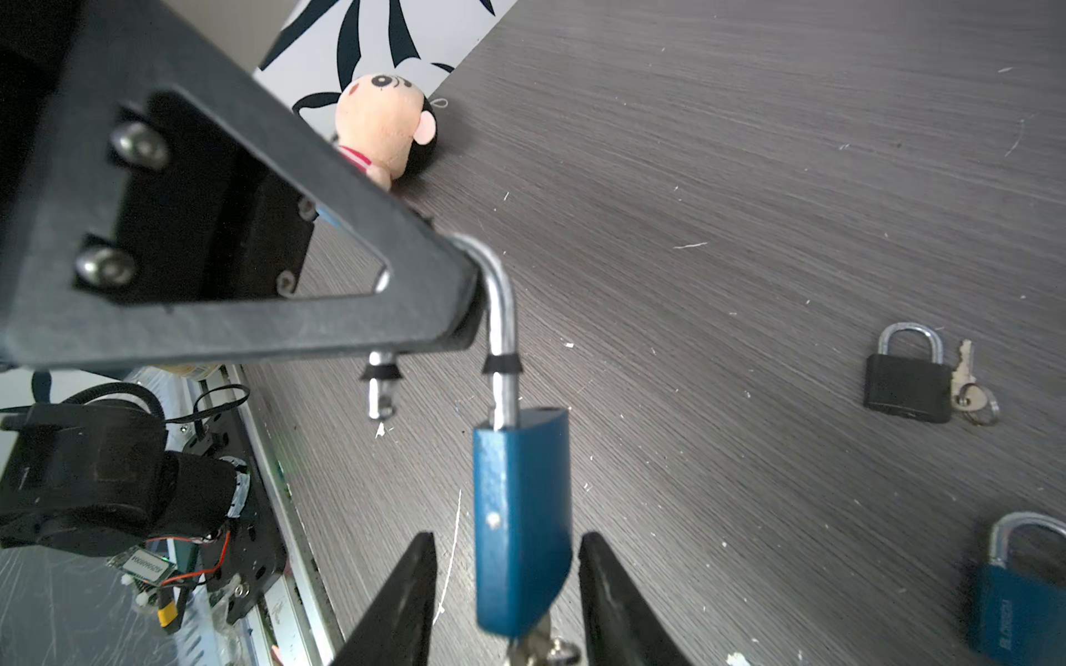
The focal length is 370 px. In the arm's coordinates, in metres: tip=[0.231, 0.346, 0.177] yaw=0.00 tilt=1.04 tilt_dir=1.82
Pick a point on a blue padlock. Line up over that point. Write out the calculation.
Blue padlock: pixel (522, 519)
Going straight down, the gripper lands at: (611, 557)
Offset right in the picture ≈ 0.015 m (measured parallel to the ground, though from here the point appears left of the landing spot)
Offset up in the picture ≈ 0.003 m
Picture right, in the arm's axes = (cos(yaw), sin(yaw)) = (cos(0.00), sin(0.00)) = (1.000, 0.000)
Picture up, in the arm's axes = (-sin(yaw), cos(yaw)) = (0.000, 1.000)
Move = offset right * picture right + offset up * picture up = 0.015 * (1.000, 0.000) + 0.003 * (0.000, 1.000) = (0.015, 0.003) m
Goal = tip + move = (0.231, 0.346) + (0.015, 0.003) = (0.246, 0.349) m
Length of the move = sqrt(0.015^2 + 0.003^2) = 0.015 m
Lined up to begin with (within 0.02 m)? 0.015 < 0.02, so yes
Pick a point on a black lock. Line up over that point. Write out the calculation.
Black lock: pixel (905, 386)
Going straight down, the gripper lands at: (611, 557)
Offset right in the picture ≈ 0.167 m
Offset up in the picture ≈ 0.071 m
Picture right, in the arm's axes = (cos(yaw), sin(yaw)) = (cos(0.00), sin(0.00)) = (1.000, 0.000)
Picture up, in the arm's axes = (-sin(yaw), cos(yaw)) = (0.000, 1.000)
Move = offset right * picture right + offset up * picture up = 0.167 * (1.000, 0.000) + 0.071 * (0.000, 1.000) = (0.167, 0.071) m
Goal = tip + move = (0.231, 0.346) + (0.167, 0.071) = (0.398, 0.417) m
Length of the move = sqrt(0.167^2 + 0.071^2) = 0.181 m
Lined up to begin with (within 0.02 m)? 0.181 >= 0.02, so no
